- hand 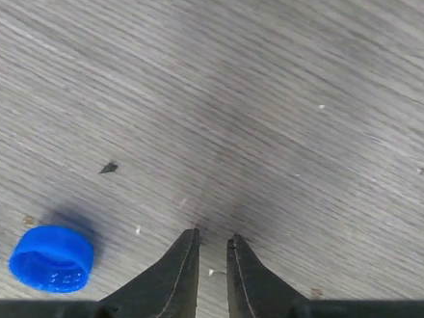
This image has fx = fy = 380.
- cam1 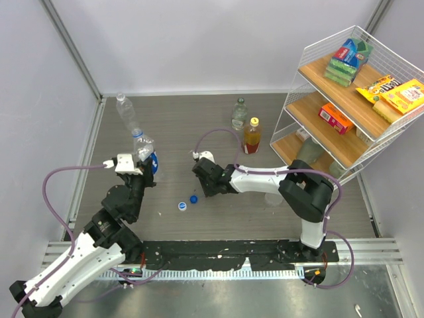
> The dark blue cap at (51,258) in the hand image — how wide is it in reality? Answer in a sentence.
The estimated width of the dark blue cap at (51,258) in the hand image is 2.9 cm.
